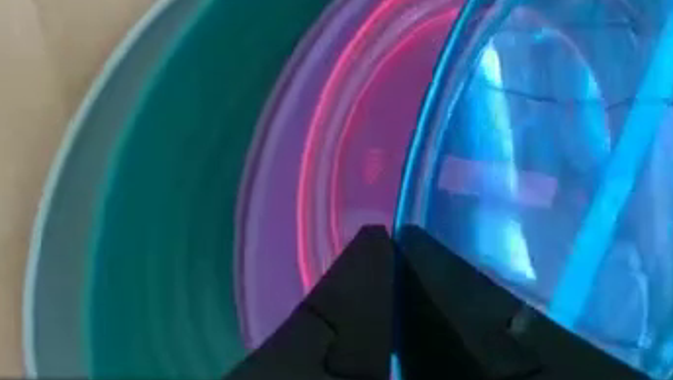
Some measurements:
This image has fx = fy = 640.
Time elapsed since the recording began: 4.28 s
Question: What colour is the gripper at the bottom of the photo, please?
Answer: Black

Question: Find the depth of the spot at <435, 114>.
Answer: 4.6 inches

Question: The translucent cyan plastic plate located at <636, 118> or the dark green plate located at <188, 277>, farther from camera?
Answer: the dark green plate

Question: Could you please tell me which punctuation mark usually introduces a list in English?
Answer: A colon

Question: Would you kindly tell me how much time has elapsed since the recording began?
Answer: 4.28 seconds have elapsed since the recording began.

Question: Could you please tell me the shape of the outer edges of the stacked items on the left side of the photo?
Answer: Curved, like part of a circle

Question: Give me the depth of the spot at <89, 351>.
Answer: 6.1 inches

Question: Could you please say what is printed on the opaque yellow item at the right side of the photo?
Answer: The item at the right side is actually see-through and blue, not opaque yellow.

